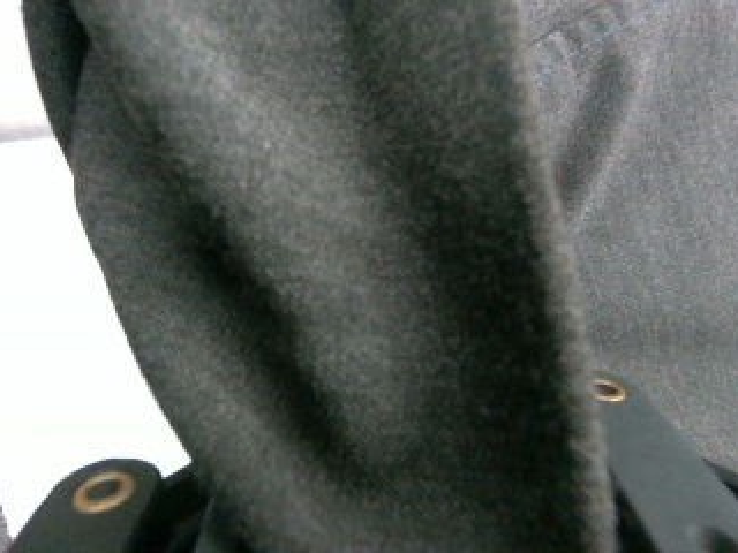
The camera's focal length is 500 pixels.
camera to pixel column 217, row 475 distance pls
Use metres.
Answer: About 0.069 m from the camera.
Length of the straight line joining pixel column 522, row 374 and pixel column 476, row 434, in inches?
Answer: Around 0.4 in.
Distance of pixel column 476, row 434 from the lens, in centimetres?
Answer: That's 6.3 cm.
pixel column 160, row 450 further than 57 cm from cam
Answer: No.
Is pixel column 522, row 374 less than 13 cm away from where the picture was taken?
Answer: Yes.
